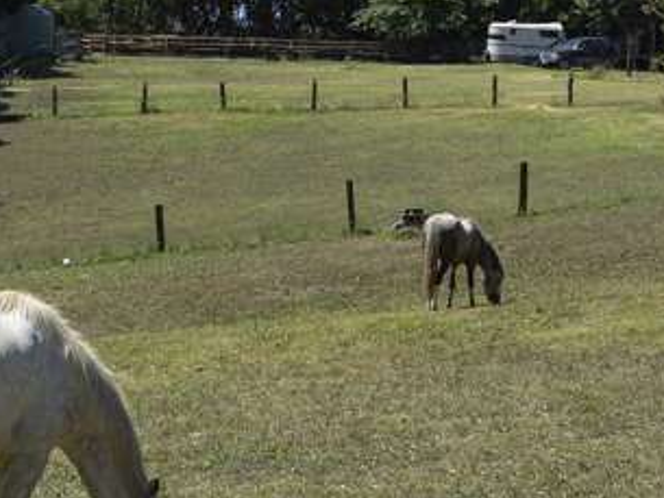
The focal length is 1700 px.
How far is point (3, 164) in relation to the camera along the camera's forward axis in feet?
160

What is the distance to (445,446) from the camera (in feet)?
49.3

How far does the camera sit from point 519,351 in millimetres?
20475

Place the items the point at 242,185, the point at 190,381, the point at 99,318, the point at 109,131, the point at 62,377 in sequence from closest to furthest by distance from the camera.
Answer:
the point at 62,377
the point at 190,381
the point at 99,318
the point at 242,185
the point at 109,131

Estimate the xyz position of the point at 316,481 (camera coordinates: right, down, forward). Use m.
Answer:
(-0.13, 1.87, 13.76)

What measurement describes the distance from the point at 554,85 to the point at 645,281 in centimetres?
4149

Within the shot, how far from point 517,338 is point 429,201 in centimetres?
1674

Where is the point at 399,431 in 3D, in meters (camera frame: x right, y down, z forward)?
(0.61, 1.67, 15.76)

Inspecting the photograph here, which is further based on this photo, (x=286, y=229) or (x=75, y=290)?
(x=286, y=229)

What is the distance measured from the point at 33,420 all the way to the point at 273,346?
42.5ft

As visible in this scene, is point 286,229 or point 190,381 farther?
point 286,229

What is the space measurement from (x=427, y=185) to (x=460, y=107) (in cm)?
1685

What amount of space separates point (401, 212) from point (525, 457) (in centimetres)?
2221

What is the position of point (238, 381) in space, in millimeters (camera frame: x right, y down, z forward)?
(-1053, 1493, 19160)

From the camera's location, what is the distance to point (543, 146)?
46.5 m

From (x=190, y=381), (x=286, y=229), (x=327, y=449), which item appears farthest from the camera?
(x=286, y=229)

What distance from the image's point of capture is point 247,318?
82.9 ft

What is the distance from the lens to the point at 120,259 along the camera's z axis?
32285 millimetres

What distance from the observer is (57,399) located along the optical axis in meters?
8.96

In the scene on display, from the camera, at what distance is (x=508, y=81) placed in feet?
225

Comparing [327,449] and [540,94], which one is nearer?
[327,449]

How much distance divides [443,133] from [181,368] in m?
30.9

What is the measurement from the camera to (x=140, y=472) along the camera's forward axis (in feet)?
30.6
